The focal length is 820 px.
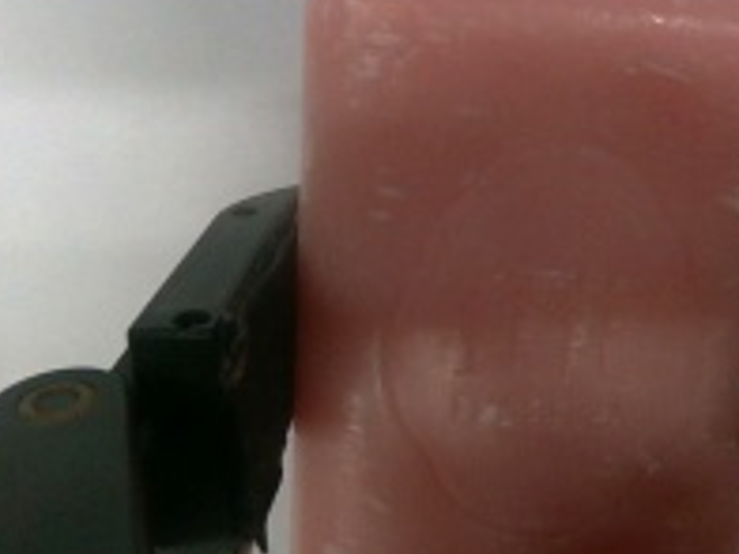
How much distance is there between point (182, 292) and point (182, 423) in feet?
0.038

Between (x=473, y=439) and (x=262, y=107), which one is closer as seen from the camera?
(x=473, y=439)

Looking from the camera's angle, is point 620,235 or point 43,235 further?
point 43,235

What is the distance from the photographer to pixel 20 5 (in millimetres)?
142

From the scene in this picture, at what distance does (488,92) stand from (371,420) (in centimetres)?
3.2

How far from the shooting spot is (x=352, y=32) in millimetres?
68

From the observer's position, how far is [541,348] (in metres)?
0.073

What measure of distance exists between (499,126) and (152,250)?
10.0 centimetres

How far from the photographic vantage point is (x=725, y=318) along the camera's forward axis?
0.070 meters

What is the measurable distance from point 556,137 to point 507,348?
1.9 centimetres

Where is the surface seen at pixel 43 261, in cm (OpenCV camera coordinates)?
(-5.9, -0.3, 15.5)

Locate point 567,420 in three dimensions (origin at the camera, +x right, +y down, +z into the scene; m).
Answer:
(0.018, 0.013, 0.075)

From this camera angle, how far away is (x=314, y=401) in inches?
3.20

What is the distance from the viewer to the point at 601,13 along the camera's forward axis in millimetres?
64

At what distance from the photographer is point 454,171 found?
0.225ft

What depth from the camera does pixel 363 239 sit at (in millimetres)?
72

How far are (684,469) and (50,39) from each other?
123 millimetres

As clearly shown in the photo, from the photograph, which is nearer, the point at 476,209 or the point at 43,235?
the point at 476,209

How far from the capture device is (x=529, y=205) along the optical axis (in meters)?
0.069

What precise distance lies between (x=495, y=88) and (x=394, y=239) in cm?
1.6

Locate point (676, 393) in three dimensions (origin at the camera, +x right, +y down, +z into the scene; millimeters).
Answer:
(28, 11, 73)
